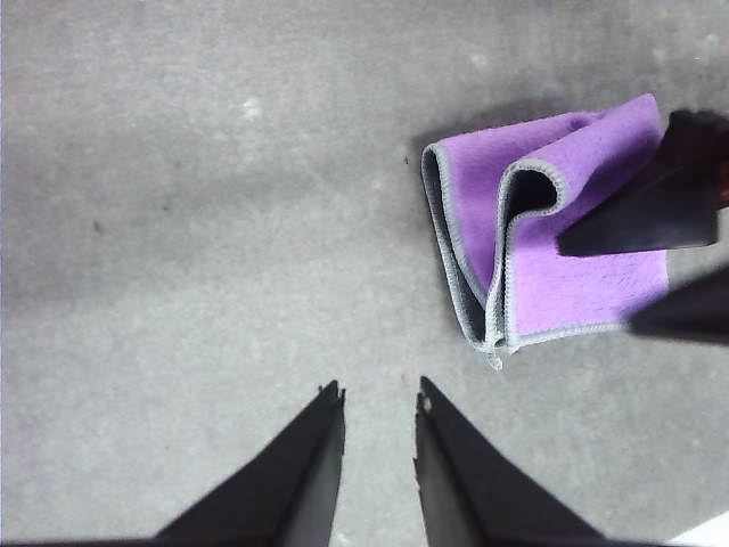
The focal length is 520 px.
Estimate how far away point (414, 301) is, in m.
0.275
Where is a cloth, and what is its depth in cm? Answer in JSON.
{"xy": [507, 187], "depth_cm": 23.2}
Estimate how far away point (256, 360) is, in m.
0.248
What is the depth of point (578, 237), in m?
0.230
